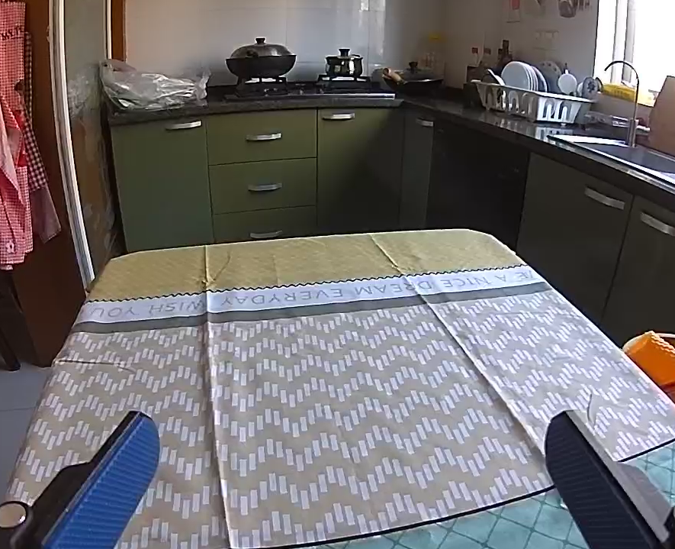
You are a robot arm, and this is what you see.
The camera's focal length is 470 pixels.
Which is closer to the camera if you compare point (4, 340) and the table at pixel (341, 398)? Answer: table at pixel (341, 398)
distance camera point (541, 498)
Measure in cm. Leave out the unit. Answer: 28.7
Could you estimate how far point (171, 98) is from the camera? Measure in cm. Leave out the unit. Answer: 178.9
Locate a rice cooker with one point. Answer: not in view
